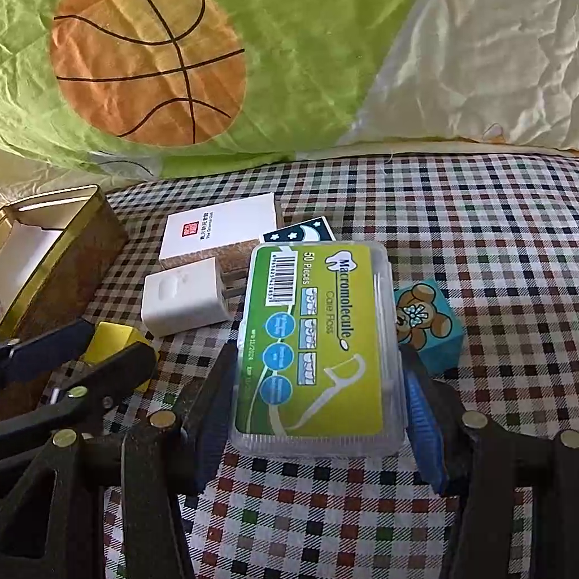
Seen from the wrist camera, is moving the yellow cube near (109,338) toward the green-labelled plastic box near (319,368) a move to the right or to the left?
Right.

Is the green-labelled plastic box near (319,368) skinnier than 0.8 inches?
No.

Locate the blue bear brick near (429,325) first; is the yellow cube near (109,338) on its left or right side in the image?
Left.

